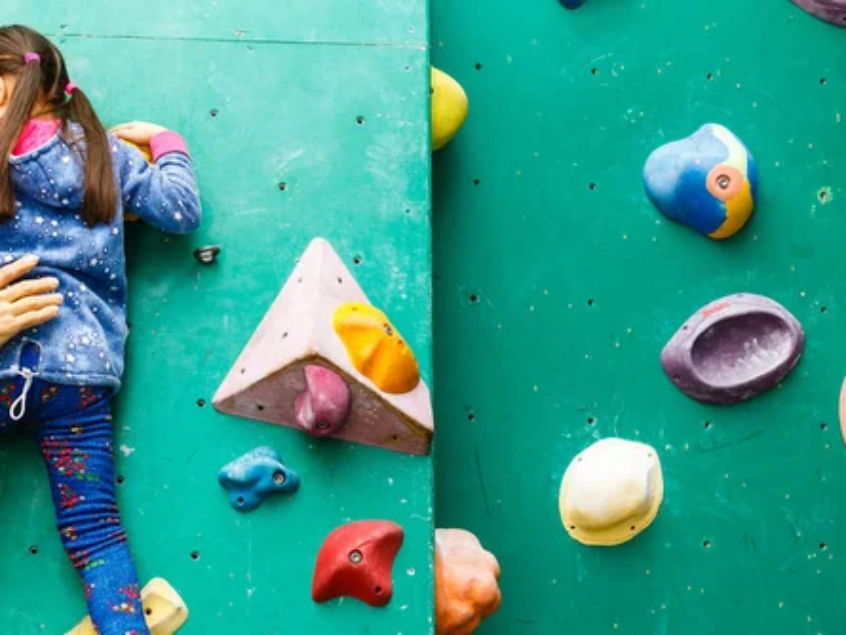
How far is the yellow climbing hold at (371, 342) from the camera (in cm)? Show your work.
Edge pixels: (341, 304), (408, 392)
Physical size ≈ 19.8 cm
Size in pixels = √((408 - 341)² + (392 - 304)²) = 111 px
Focal length ≈ 1440 px
Distance from the camera = focal length · physical size / size in pixels = 1440 · 19.8 / 111 = 256.9 cm
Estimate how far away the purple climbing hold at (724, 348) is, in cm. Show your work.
Edge pixels: (661, 350), (803, 350)
Physical size ≈ 29.9 cm
Size in pixels = 803 - 661 = 142 px
Distance from the camera = focal length · physical size / size in pixels = 1440 · 29.9 / 142 = 303.2 cm
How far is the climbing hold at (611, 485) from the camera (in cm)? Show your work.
Edge pixels: (611, 437), (611, 546)
Physical size ≈ 22.5 cm
Size in pixels = 546 - 437 = 109 px
Distance from the camera = focal length · physical size / size in pixels = 1440 · 22.5 / 109 = 297.2 cm
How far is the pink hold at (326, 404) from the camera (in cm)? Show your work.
Edge pixels: (321, 365), (321, 437)
Physical size ≈ 12.8 cm
Size in pixels = 437 - 365 = 72 px
Distance from the camera = focal length · physical size / size in pixels = 1440 · 12.8 / 72 = 256.0 cm
